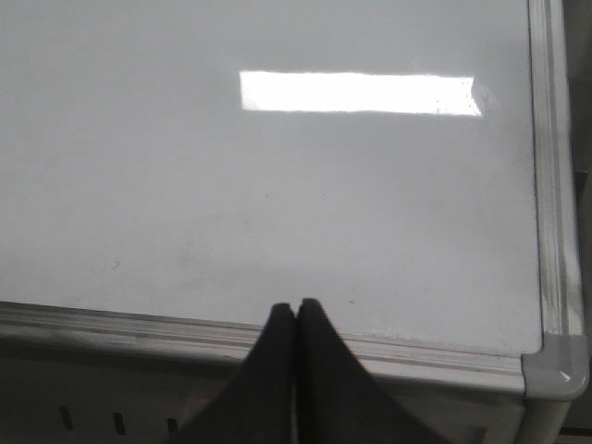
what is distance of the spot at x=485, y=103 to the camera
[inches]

Approx. 10.5 inches.

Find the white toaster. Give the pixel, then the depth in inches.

White toaster not found.

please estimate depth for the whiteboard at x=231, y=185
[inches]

Approx. 10.3 inches.

